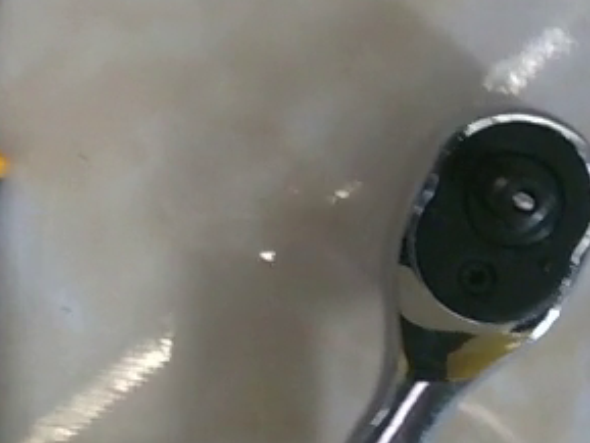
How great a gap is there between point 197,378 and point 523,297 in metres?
0.057

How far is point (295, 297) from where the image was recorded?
0.135m

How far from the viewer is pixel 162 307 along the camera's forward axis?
0.138 m

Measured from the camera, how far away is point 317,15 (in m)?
0.131

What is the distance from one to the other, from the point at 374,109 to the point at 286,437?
0.187 feet

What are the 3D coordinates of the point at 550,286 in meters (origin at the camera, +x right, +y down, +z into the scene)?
(0.035, 0.009, 0.114)

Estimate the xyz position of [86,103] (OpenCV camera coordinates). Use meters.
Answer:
(-0.036, -0.021, 0.137)

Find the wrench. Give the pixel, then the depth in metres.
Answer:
[456, 346], 0.117 metres

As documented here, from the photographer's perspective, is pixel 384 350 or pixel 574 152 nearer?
pixel 574 152

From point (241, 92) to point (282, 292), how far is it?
3.4cm

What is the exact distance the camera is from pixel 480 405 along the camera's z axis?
0.436 ft

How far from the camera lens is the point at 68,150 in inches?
5.44

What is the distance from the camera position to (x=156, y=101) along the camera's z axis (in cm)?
13.5

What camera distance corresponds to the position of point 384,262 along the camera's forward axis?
0.133 m

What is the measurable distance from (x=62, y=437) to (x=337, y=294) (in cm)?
5.6

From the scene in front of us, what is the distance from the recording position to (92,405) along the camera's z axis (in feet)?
0.465

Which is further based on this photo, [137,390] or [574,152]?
[137,390]
